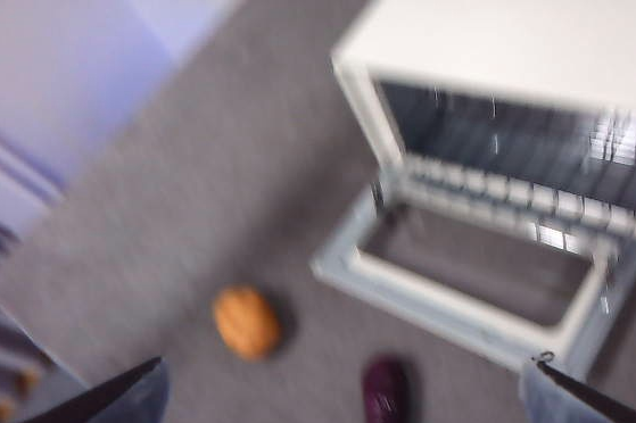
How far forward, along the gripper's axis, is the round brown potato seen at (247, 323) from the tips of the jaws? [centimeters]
37.1 cm
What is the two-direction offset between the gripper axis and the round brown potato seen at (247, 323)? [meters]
left by 0.110 m, down by 0.176 m
